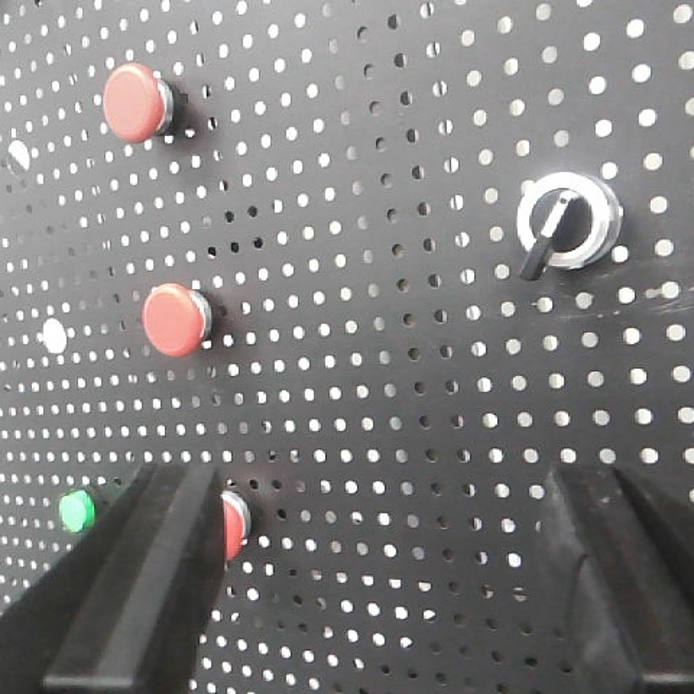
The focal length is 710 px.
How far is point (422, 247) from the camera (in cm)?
30.7
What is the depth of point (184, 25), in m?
0.349
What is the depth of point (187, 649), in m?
0.089
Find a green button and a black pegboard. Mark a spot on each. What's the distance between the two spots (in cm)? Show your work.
Green button: pixel (77, 506), depth ≈ 44.6 cm
Black pegboard: pixel (386, 389), depth ≈ 33.0 cm
Offset in the image plane ≈ 20.8 cm
Depth offset = 44.6 - 33.0 = 11.6 cm
Straight-line distance = √(offset in the image plane² + depth offset²) = √(20.8² + 11.6²) = 23.8 cm
